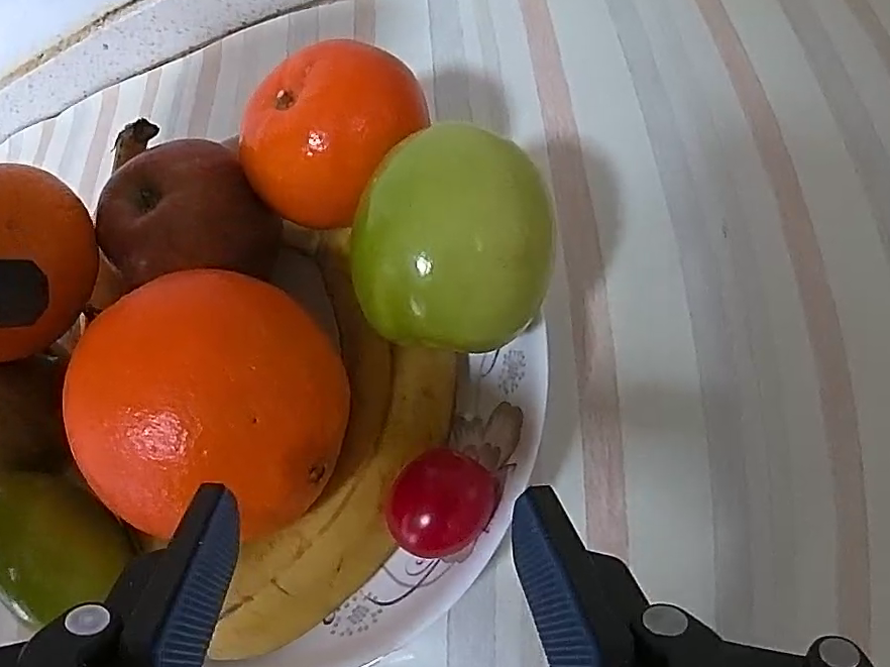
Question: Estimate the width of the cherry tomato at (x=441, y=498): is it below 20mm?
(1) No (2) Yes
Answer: 1

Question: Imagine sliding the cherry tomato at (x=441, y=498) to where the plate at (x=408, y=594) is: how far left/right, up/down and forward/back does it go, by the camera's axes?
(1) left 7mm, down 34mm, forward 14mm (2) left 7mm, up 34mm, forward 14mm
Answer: 1

